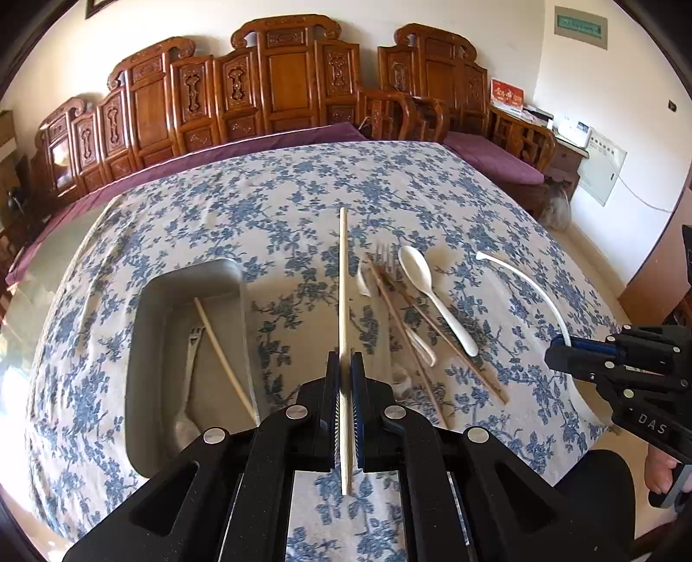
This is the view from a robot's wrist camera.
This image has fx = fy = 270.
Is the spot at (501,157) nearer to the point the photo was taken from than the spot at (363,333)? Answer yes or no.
no
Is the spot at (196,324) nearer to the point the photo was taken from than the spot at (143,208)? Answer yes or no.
yes
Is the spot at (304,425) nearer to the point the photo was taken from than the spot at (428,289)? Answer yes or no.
yes
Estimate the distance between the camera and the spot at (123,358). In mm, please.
229 millimetres
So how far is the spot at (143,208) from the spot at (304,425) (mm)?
619 millimetres
